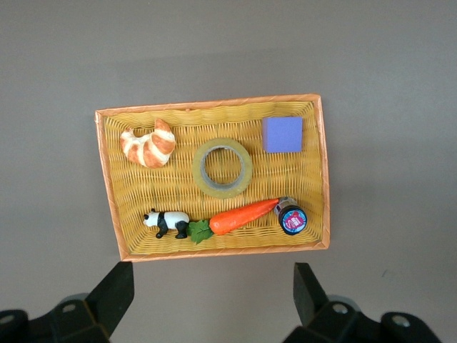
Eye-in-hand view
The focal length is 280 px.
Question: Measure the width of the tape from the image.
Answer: 10.9 cm.

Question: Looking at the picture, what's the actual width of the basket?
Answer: 27.7 cm.

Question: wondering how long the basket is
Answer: 39.6 cm.

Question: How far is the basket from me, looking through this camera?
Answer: 55.4 cm.

